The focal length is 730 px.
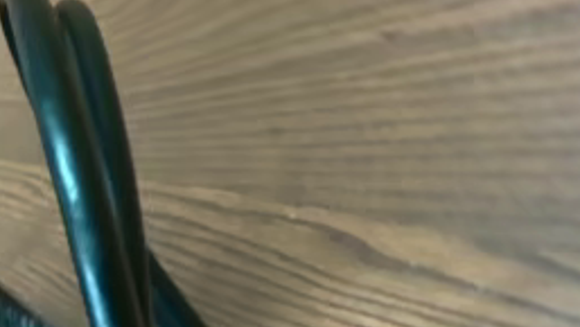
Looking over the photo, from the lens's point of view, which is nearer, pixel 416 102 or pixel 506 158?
pixel 506 158

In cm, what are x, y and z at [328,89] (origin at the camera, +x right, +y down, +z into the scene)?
(1.4, -2.9, 29.5)

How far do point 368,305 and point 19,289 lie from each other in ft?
0.694

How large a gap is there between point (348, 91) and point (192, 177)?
8.0cm

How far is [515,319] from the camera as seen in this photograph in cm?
21.4

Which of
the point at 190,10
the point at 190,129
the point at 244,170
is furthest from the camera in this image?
the point at 190,10

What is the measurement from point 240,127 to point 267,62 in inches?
1.24

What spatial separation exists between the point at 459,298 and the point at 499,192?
3.5 cm

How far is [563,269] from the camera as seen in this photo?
0.213 m

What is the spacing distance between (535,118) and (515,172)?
0.059 ft

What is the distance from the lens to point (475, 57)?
26.1 centimetres

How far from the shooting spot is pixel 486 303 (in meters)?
0.221

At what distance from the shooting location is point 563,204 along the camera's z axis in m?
0.221

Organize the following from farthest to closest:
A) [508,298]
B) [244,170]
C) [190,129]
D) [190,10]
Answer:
[190,10]
[190,129]
[244,170]
[508,298]

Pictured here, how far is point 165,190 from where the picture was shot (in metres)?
0.329

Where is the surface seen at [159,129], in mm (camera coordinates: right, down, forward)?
(-64, -16, 352)

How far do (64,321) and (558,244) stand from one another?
22.3cm

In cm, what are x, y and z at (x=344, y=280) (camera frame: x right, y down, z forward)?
(1.8, 4.0, 25.3)

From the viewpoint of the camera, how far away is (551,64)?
0.243 meters

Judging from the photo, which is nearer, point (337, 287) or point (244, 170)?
point (337, 287)

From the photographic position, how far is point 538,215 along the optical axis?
8.83 inches

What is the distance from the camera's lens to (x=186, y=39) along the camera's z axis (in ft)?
1.212

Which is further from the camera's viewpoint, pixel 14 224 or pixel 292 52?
pixel 14 224
